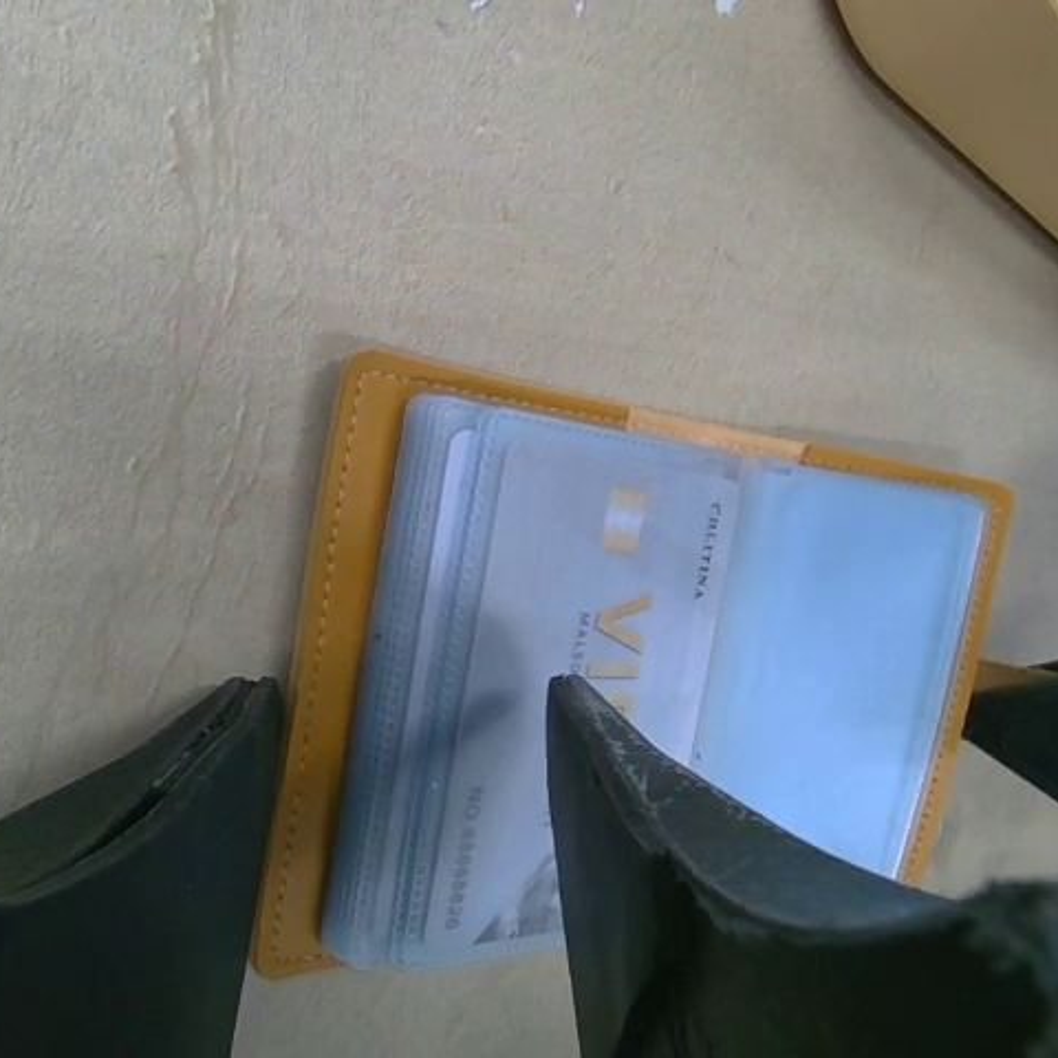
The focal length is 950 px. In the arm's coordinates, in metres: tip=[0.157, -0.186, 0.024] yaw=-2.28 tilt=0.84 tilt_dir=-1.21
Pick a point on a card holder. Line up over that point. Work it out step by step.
Card holder: at (402, 545)
Going straight down, the gripper lands at: (407, 696)
Error right in the picture ≈ 0.000 m
Error up in the picture ≈ 0.024 m
Picture right, in the arm's axes = (cos(yaw), sin(yaw)) = (cos(-2.28), sin(-2.28)) = (-0.651, -0.759)
Picture up, in the arm's axes = (-sin(yaw), cos(yaw)) = (0.759, -0.651)
Move = error right × picture right + error up × picture up = 0.000 × (-0.651, -0.759) + 0.024 × (0.759, -0.651) = (0.018, -0.016) m
Target = tip + move = (0.157, -0.186) + (0.018, -0.016) = (0.175, -0.202) m
Length of the move = √(0.018² + (-0.016)²) = 0.024 m
Lined up to begin with (within 0.02 m)? 0.024 ≥ 0.02, so no
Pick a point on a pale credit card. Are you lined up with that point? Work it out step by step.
Pale credit card: at (611, 523)
Going straight down, the gripper lands at: (407, 696)
Error right in the picture ≈ 0.037 m
Error up in the picture ≈ 0.026 m
Picture right, in the arm's axes = (cos(yaw), sin(yaw)) = (cos(-2.28), sin(-2.28)) = (-0.651, -0.759)
Picture up, in the arm's axes = (-sin(yaw), cos(yaw)) = (0.759, -0.651)
Move = error right × picture right + error up × picture up = 0.037 × (-0.651, -0.759) + 0.026 × (0.759, -0.651) = (-0.004, -0.045) m
Target = tip + move = (0.157, -0.186) + (-0.004, -0.045) = (0.153, -0.231) m
Length of the move = √((-0.004)² + (-0.045)²) = 0.045 m
Lined up (within 0.02 m)? 0.045 ≥ 0.02, so no
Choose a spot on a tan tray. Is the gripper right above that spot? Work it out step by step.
Tan tray: at (992, 65)
Going straight down, the gripper lands at: (407, 696)
Error right in the picture ≈ 0.108 m
Error up in the picture ≈ 0.108 m
Picture right, in the arm's axes = (cos(yaw), sin(yaw)) = (cos(-2.28), sin(-2.28)) = (-0.651, -0.759)
Picture up, in the arm's axes = (-sin(yaw), cos(yaw)) = (0.759, -0.651)
Move = error right × picture right + error up × picture up = 0.108 × (-0.651, -0.759) + 0.108 × (0.759, -0.651) = (0.012, -0.152) m
Target = tip + move = (0.157, -0.186) + (0.012, -0.152) = (0.169, -0.338) m
Length of the move = √(0.012² + (-0.152)²) = 0.152 m
Lined up (within 0.02 m)? 0.152 ≥ 0.02, so no
